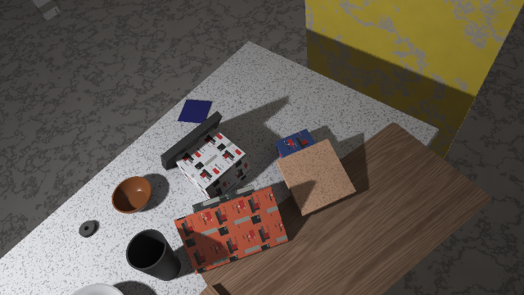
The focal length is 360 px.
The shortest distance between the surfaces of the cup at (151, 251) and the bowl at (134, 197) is 10 cm.
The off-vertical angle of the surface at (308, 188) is 73 deg.
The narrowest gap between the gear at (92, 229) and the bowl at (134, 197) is 5 cm.
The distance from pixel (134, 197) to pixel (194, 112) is 24 cm.
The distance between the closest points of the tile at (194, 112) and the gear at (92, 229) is 28 cm.
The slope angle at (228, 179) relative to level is 90 deg.
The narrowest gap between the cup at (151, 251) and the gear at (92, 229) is 15 cm.
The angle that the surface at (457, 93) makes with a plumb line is 0 deg.
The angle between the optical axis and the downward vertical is 35 deg.
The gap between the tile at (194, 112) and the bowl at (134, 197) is 17 cm.
